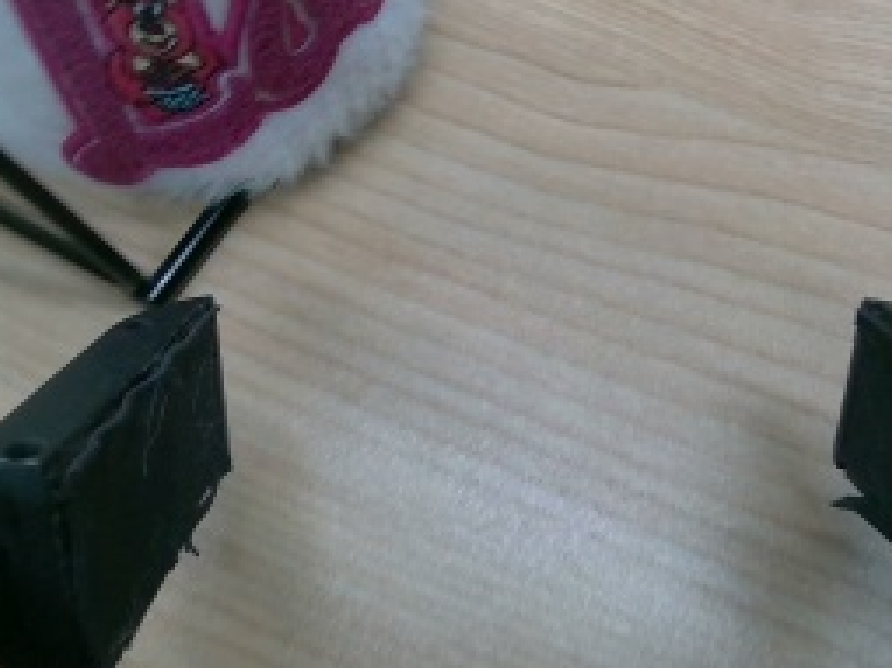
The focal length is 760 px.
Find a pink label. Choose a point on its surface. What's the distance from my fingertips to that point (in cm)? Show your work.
Where the fingertips would meet: at (524, 330), depth ≈ 11.2 cm
Pink label: at (173, 85), depth ≈ 10.8 cm
Ahead = object depth − fingertip depth = 10.8 − 11.2 = -0.4 cm
Right of the fingertips ≈ -5.0 cm
Down from the fingertips ≈ -3.5 cm
Straight-line distance = √(ahead² + right² + down²) = √((-0.4)² + (-5.0)² + (-3.5)²) = 6.1 cm
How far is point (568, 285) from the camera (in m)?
0.12
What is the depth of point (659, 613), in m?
0.10
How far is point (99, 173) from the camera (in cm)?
12.1
